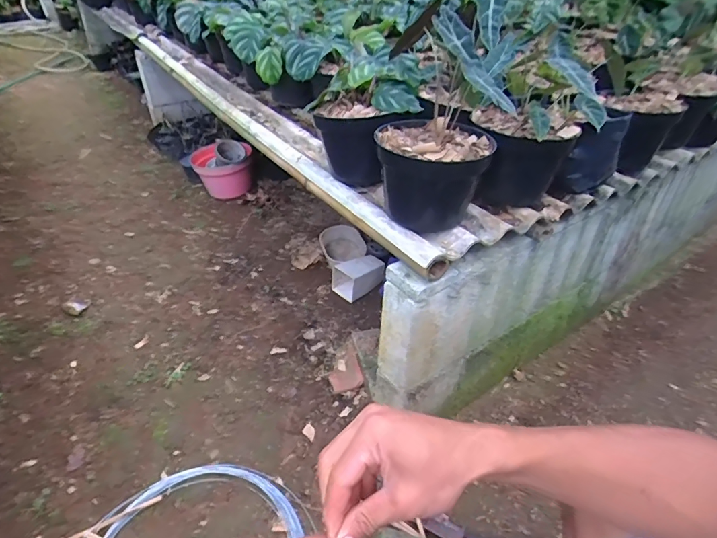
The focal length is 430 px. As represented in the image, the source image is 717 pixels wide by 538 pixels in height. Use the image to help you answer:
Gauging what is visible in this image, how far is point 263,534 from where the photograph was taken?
750mm

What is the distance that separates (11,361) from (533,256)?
1186 millimetres

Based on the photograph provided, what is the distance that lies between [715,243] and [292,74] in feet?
4.789

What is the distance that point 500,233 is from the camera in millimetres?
686

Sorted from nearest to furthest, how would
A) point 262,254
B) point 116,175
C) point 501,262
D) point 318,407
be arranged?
point 501,262
point 318,407
point 262,254
point 116,175

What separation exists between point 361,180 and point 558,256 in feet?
1.384

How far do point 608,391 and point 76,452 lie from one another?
3.727 feet

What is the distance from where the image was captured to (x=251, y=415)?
0.923 m

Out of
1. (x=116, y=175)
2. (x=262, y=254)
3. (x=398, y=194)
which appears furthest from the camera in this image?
(x=116, y=175)

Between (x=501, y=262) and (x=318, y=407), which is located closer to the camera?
(x=501, y=262)

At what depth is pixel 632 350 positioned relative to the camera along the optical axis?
1077 mm

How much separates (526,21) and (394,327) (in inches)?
53.39

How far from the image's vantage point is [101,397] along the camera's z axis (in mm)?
959

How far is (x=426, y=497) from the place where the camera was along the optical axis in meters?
0.308

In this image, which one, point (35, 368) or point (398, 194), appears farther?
point (35, 368)

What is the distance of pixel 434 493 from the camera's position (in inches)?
12.16

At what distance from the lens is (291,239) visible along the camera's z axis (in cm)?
143.0

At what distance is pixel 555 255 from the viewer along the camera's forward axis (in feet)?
2.780

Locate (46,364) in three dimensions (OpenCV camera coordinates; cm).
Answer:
(-73.9, 22.6, 102.6)

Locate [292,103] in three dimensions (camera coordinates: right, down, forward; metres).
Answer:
(-0.176, -0.444, 1.162)

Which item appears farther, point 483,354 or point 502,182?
point 483,354

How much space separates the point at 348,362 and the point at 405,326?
1.203 feet

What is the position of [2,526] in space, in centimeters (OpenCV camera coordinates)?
(-61.6, 44.6, 74.8)
